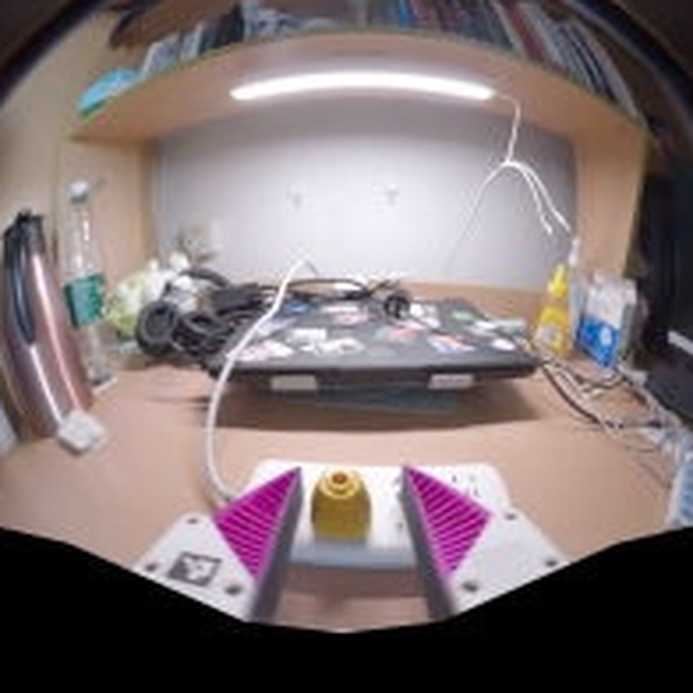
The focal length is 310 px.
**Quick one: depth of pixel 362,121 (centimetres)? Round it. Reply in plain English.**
Close to 57 centimetres.

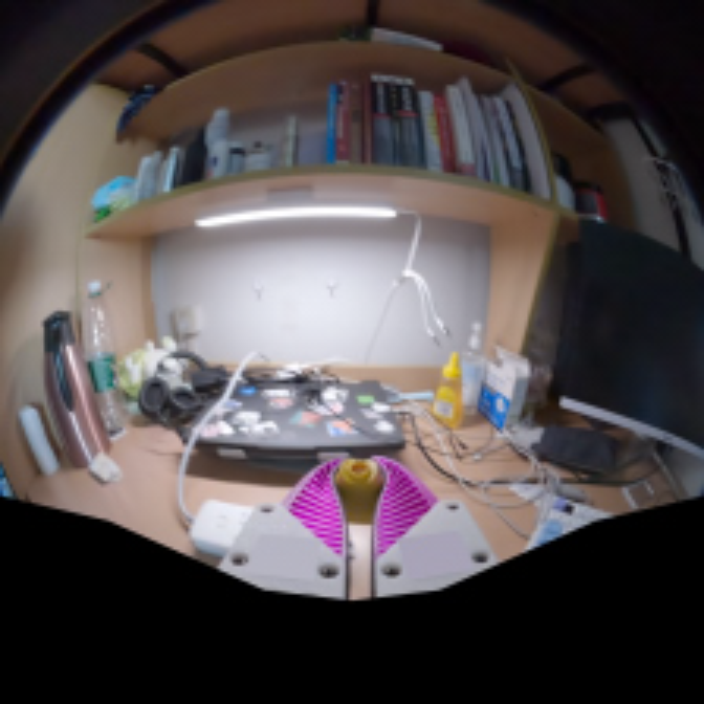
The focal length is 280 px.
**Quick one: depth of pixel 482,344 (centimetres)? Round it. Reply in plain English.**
Close to 81 centimetres.

